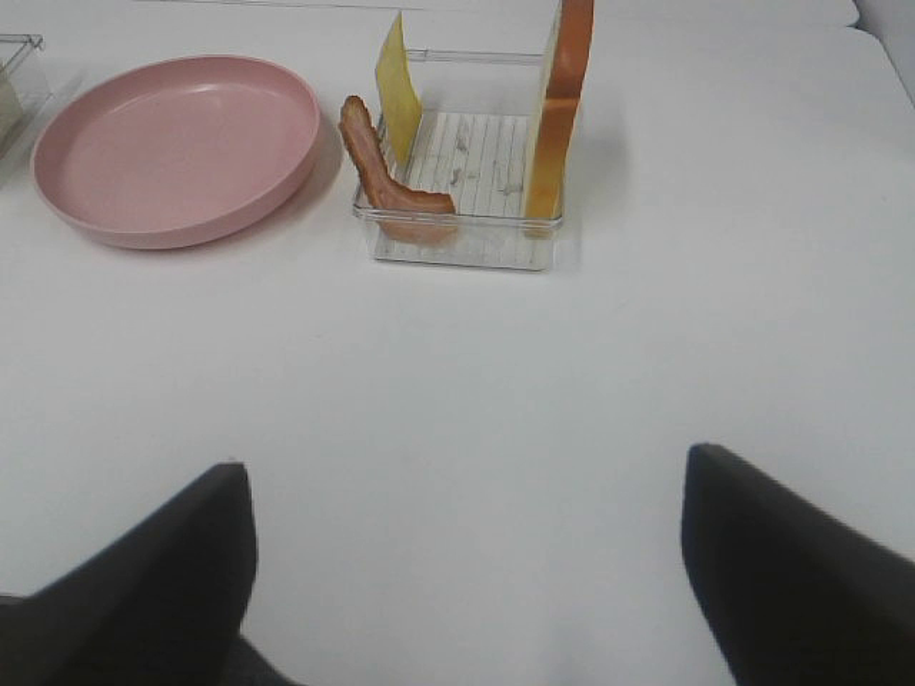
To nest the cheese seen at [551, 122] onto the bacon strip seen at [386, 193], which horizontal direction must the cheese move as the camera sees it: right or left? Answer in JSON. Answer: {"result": "left"}
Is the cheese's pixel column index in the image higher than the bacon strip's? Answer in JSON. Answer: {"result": "yes"}
